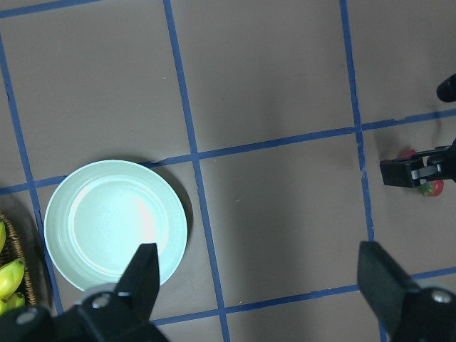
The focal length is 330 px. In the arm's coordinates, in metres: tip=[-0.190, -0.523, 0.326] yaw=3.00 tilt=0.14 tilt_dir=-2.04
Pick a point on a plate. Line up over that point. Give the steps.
Plate: pixel (112, 206)
Where the gripper would land: (237, 180)
Gap right in the picture ≈ -0.173 m
Gap up in the picture ≈ -0.034 m
Picture right, in the arm's axes = (cos(yaw), sin(yaw)) = (cos(3.00), sin(3.00)) = (-0.990, 0.141)
Picture up, in the arm's axes = (-sin(yaw), cos(yaw)) = (-0.141, -0.990)
Move = gap right · picture right + gap up · picture up = -0.173 · (-0.990, 0.141) + (-0.034) · (-0.141, -0.990) = (0.176, 0.009) m
Target = tip + move = (-0.190, -0.523) + (0.176, 0.009) = (-0.014, -0.514) m
Distance to move = √(0.176² + 0.009²) = 0.176 m
Lined up to begin with (within 0.02 m)? 0.176 ≥ 0.02, so no
